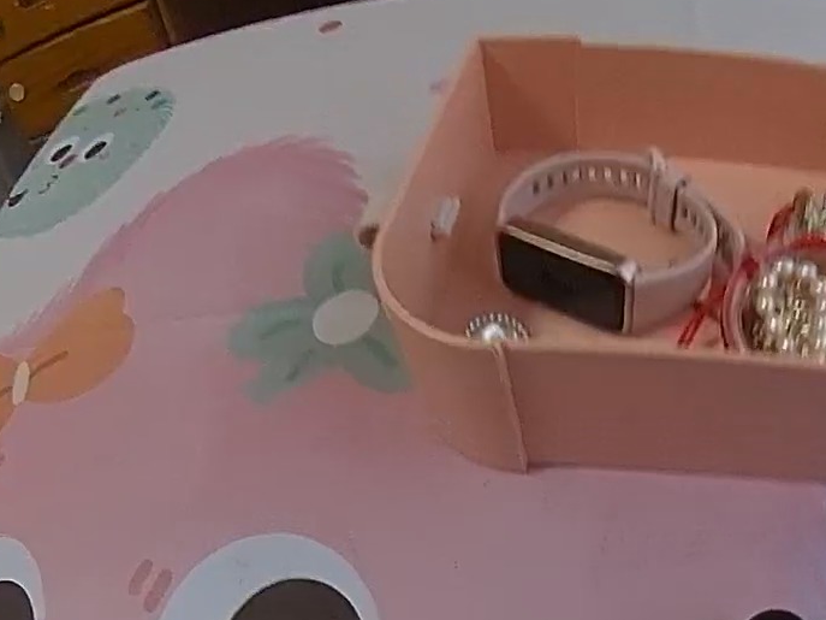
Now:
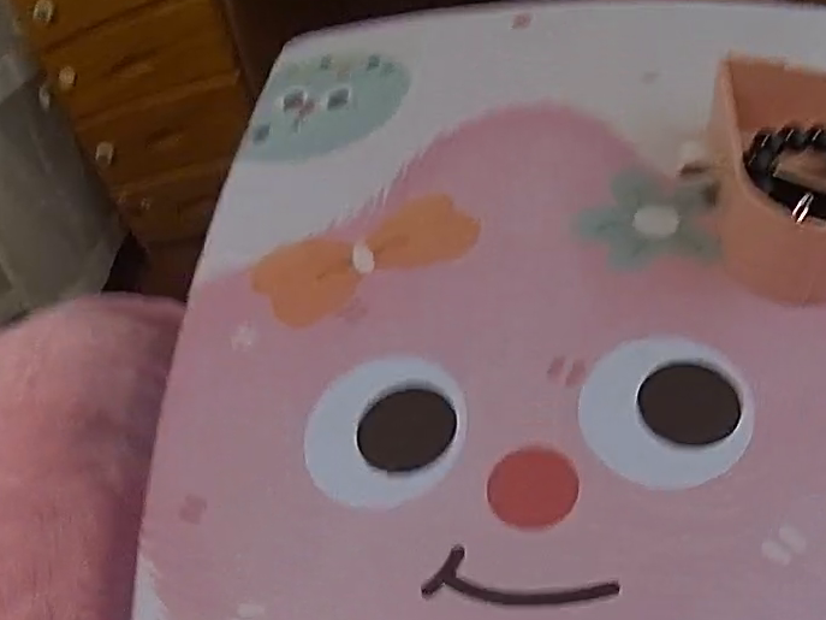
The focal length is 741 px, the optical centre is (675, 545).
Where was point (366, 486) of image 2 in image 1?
out of view
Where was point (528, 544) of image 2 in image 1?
out of view
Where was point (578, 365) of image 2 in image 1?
[165, 577]
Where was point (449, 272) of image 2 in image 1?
[81, 409]
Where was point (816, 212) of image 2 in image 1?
[584, 290]
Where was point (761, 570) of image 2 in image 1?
out of view
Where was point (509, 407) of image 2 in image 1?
out of view
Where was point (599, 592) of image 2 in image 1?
out of view
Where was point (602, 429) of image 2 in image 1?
out of view
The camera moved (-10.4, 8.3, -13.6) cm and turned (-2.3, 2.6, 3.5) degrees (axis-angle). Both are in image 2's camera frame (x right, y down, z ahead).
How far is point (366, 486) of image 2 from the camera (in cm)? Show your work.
Match in image 1: out of view, so can't triangulate
Depth ≈ 26.7 cm
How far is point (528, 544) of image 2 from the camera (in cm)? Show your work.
Match in image 1: out of view, so can't triangulate
Depth ≈ 26.5 cm
